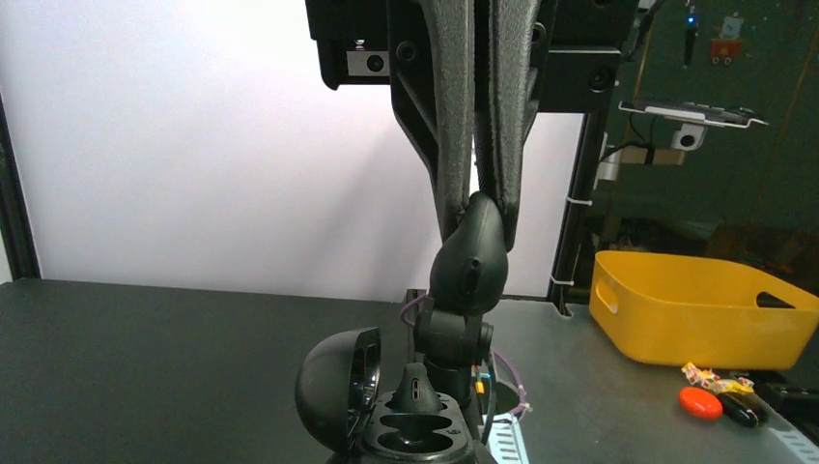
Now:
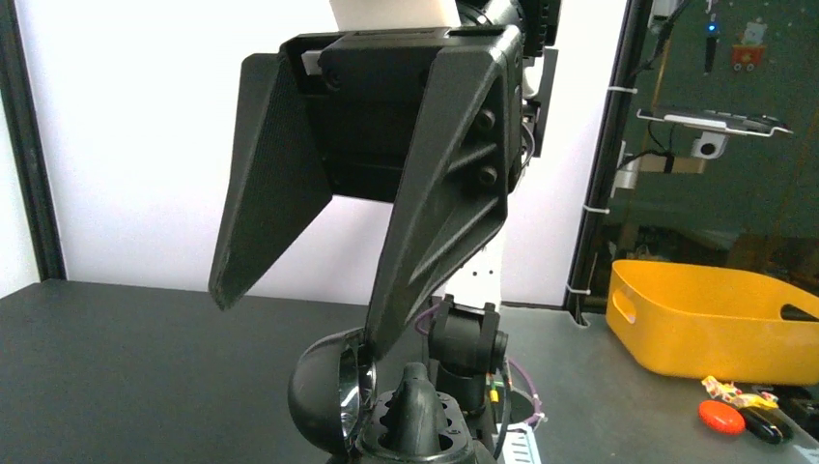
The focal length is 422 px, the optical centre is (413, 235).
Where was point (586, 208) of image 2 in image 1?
[569, 200]
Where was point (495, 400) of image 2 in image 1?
[481, 392]
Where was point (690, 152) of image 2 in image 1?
[670, 143]
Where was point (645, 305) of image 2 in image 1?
[627, 296]
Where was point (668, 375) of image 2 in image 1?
[650, 363]
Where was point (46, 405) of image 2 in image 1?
[20, 408]
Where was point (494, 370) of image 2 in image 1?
[479, 362]
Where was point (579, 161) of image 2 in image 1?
[562, 154]
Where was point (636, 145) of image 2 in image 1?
[618, 137]
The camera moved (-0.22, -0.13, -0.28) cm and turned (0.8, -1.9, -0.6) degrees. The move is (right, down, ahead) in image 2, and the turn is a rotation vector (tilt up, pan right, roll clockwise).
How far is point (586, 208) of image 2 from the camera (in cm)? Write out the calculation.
Same point in image 1: (569, 200)
Lens distortion: small
Without the rotation = (569, 200) rotated by (-0.8, 1.9, 0.6) degrees = (585, 207)
Shift in x = 585 − 586 = -1 px, too small to triangulate
Depth ≈ 76.5 cm
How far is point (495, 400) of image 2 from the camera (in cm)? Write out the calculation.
Same point in image 1: (481, 392)
Lens distortion: small
Without the rotation = (481, 392) rotated by (-0.8, 1.9, 0.6) degrees = (494, 400)
Shift in x = 494 − 495 = -1 px, too small to triangulate
Depth ≈ 55.9 cm
